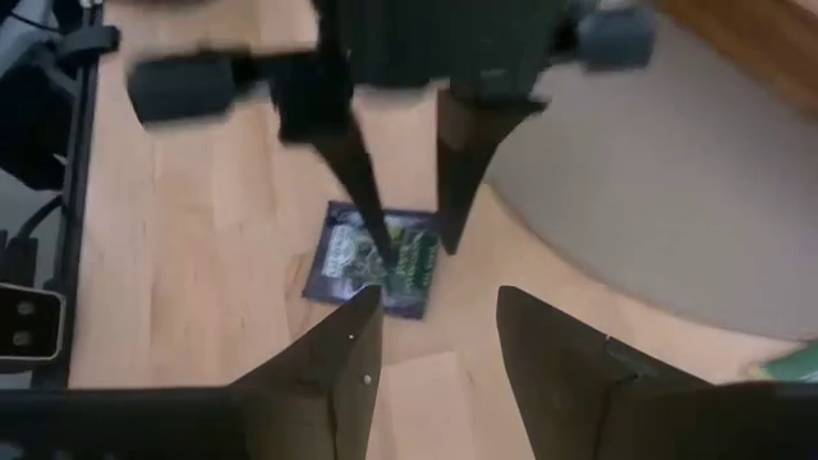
does the dark packet at (340, 261) fall within 9 centimetres of gripper tips
No

